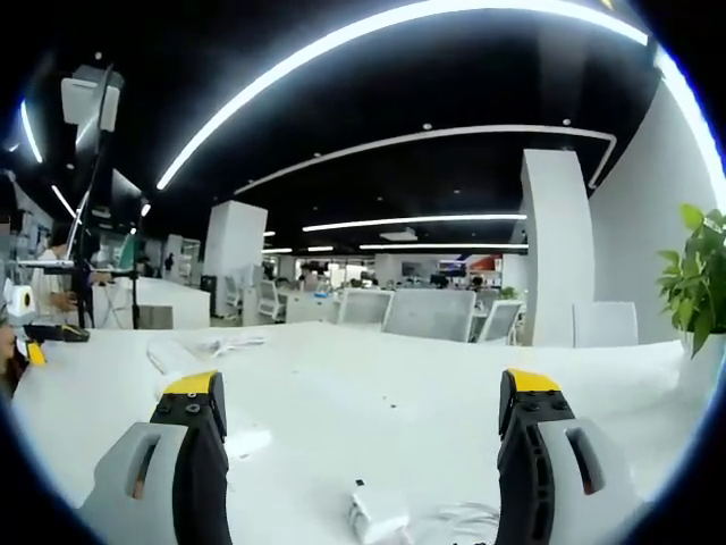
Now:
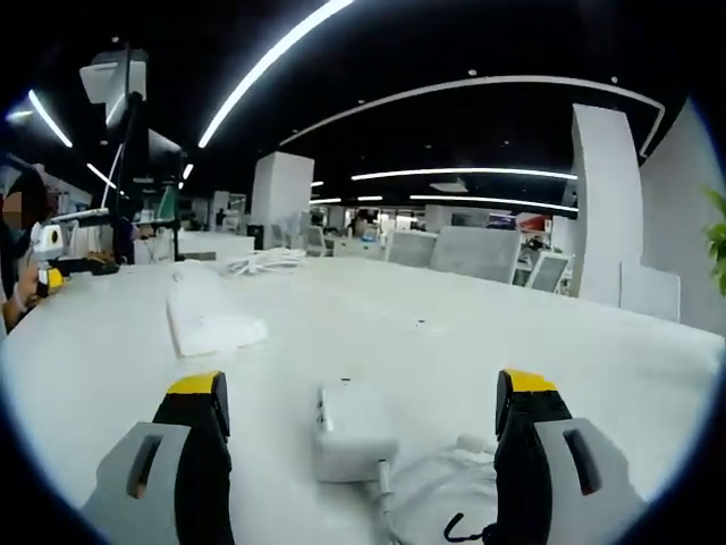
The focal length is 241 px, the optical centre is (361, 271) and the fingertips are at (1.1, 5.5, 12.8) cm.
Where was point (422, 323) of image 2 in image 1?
[395, 407]
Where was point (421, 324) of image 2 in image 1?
[395, 409]
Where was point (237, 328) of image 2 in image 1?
[239, 435]
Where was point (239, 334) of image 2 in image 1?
[242, 442]
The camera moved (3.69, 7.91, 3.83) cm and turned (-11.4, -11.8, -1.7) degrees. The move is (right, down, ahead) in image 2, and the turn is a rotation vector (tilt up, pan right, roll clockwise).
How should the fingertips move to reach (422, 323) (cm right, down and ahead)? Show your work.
Same point in image 1: (395, 407)
Lens distortion: too large to triangulate
Depth ≈ 33.1 cm
Right of the camera ≈ 8.7 cm
Down from the camera ≈ 7.3 cm
From the fingertips = (right, down, depth) - fingertips = (8.7, 7.3, 33.1) - (1.1, 5.5, 12.8) = (7.6, 1.8, 20.3) cm
Between the fingers? no
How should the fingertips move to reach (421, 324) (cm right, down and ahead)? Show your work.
Same point in image 1: (395, 409)
Lens distortion: too large to triangulate
Depth ≈ 32.9 cm
Right of the camera ≈ 8.5 cm
Down from the camera ≈ 7.5 cm
From the fingertips = (right, down, depth) - fingertips = (8.5, 7.5, 32.9) - (1.1, 5.5, 12.8) = (7.4, 2.0, 20.1) cm
Between the fingers? no
